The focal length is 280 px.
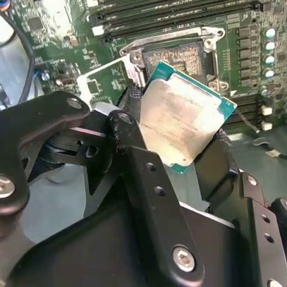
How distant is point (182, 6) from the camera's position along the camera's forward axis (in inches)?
9.67

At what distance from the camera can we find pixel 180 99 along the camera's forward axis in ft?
0.44

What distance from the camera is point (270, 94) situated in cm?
29.1

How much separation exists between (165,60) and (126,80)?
0.05 m

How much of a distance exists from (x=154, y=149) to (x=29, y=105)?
2.94 inches

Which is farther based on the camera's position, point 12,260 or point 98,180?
point 98,180

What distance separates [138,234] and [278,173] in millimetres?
238

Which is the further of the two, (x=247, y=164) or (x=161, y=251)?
(x=247, y=164)

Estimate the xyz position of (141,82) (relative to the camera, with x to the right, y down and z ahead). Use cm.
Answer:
(-0.2, -6.2, 28.5)

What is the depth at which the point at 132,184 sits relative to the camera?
0.08m

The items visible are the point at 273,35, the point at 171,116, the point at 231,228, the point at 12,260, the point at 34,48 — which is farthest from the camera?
the point at 34,48

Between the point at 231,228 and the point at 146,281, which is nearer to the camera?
the point at 146,281

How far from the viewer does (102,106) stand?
0.12m

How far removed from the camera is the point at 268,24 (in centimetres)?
25.2

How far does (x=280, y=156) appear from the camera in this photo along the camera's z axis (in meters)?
0.28

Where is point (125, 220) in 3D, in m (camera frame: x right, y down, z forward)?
(-0.005, 0.020, 0.073)

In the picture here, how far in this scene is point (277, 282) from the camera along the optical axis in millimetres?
68

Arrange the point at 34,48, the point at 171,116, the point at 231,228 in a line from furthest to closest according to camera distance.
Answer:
the point at 34,48, the point at 171,116, the point at 231,228

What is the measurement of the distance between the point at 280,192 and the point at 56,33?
0.26m

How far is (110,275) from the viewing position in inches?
2.32

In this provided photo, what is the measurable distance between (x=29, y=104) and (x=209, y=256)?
72 mm

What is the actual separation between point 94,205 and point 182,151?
66mm

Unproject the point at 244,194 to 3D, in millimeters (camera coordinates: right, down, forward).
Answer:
(38, 19, 105)
